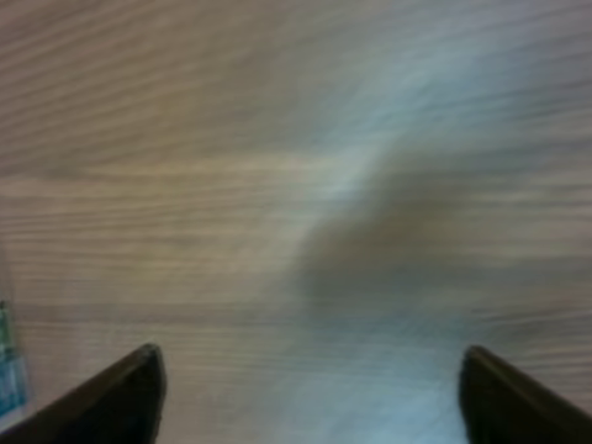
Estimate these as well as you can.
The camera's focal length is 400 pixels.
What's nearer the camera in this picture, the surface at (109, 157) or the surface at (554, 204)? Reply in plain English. Should be the surface at (554, 204).
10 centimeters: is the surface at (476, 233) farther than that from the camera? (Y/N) Y
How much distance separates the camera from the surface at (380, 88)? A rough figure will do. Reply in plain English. The surface at (380, 88) sits about 16 centimeters away.
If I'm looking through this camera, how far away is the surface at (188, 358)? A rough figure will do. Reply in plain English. Estimated at 21 centimeters.
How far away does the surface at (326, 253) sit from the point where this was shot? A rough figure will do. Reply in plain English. Estimated at 18 centimeters.
